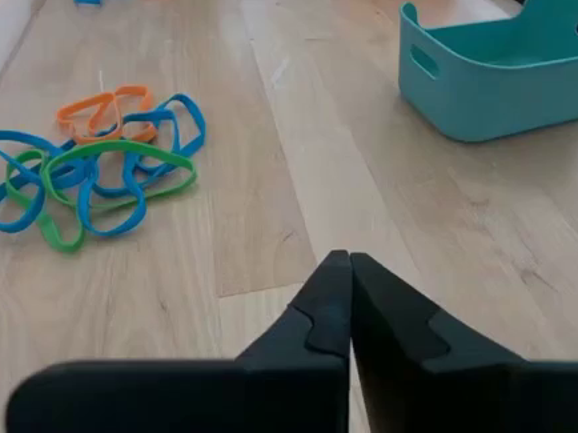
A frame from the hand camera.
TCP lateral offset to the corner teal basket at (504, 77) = Right 9 cm
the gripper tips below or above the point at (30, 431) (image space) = Above
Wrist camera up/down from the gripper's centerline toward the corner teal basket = Up
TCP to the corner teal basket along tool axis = 14 cm
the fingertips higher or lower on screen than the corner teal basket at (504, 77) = Lower
